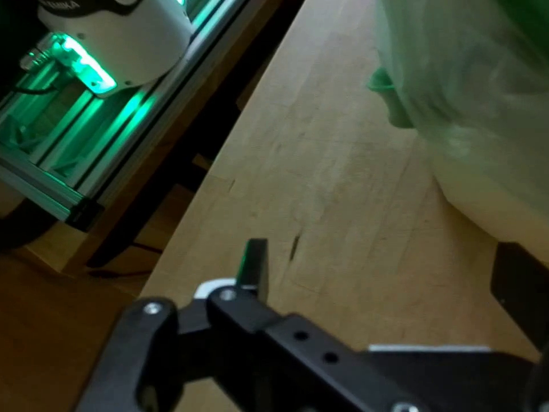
How much distance separates the camera from the spot at pixel (310,240)? [cm]
Roughly 32.9cm
Which is closest to the camera between the spot at pixel (374,288) and the spot at pixel (42,105)?
The spot at pixel (374,288)
Work out how far the spot at pixel (289,52) is from the camera's viewpoint. [cm]
Roughly 40.7cm
Find the depth of the spot at pixel (333,71). [cm]
Roughly 38.5cm
